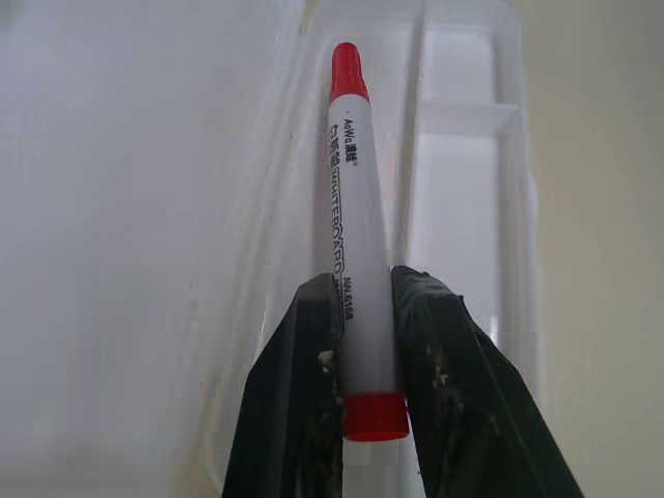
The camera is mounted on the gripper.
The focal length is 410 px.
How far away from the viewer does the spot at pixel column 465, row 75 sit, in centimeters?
17.3
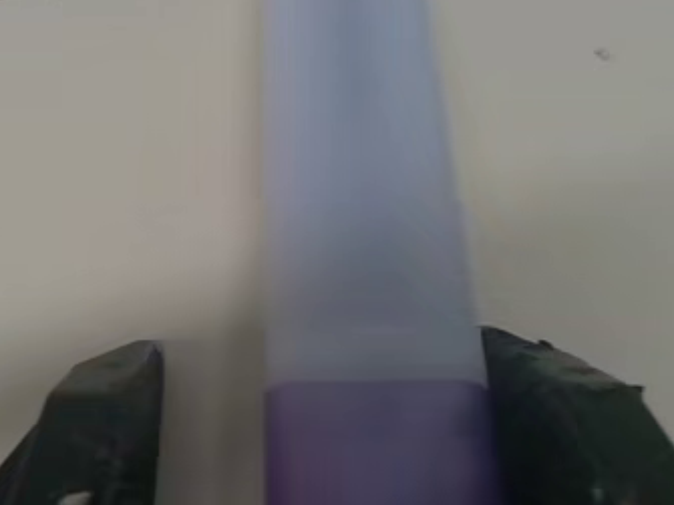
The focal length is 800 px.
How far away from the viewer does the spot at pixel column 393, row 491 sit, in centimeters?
8.3
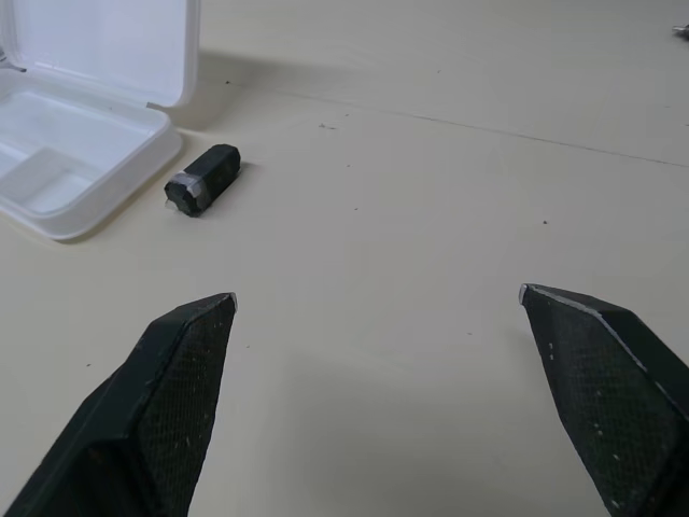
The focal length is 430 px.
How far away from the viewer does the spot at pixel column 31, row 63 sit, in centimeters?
29.4
